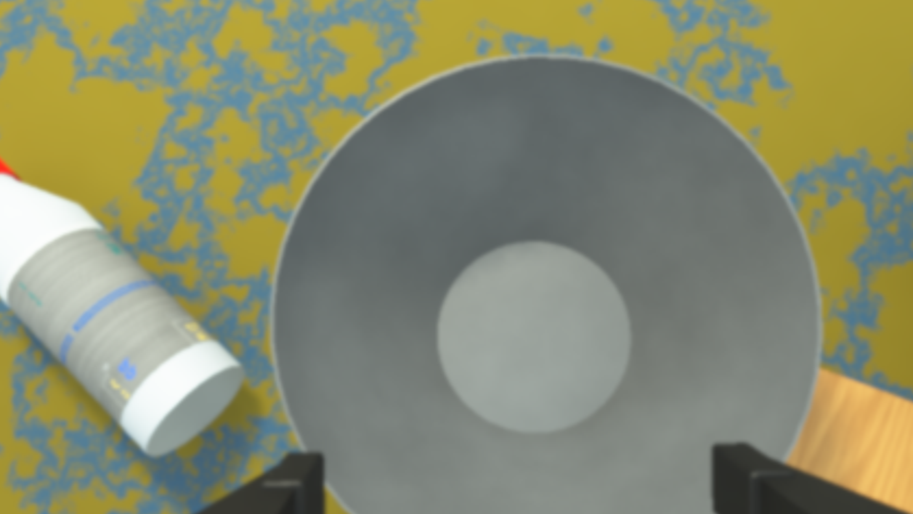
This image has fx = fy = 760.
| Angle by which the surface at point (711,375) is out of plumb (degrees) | 34° |
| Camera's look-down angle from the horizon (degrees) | 76° |
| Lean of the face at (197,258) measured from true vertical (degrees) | 90° |
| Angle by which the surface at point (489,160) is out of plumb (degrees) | 34° |
